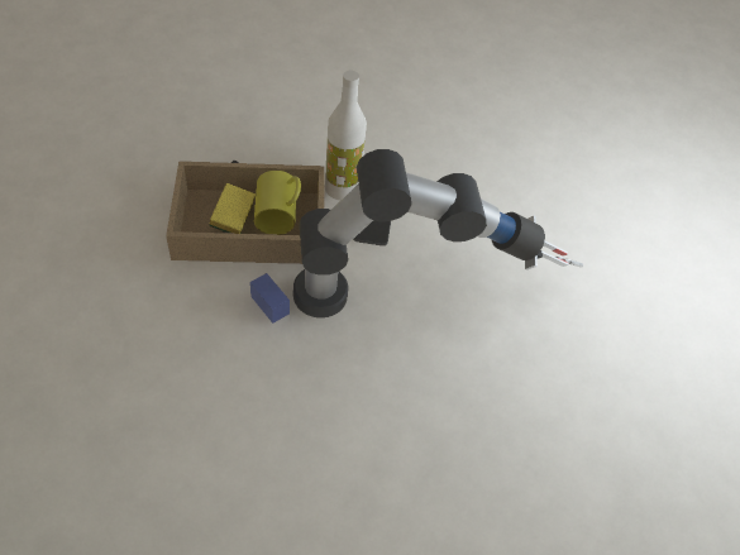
Distance (the block @ (x=270, y=297), the mug @ (x=276, y=196)) (metres) ... 0.22
which farther the surface at (x=14, y=463) vs the mug @ (x=276, y=196) ... mug @ (x=276, y=196)
the sponge @ (x=232, y=209) range from camera (metres) ... 1.51
distance camera to the bottle @ (x=344, y=140) (metres) ... 1.48
further back: the block @ (x=270, y=297) or the surface at (x=49, y=25) ... surface at (x=49, y=25)
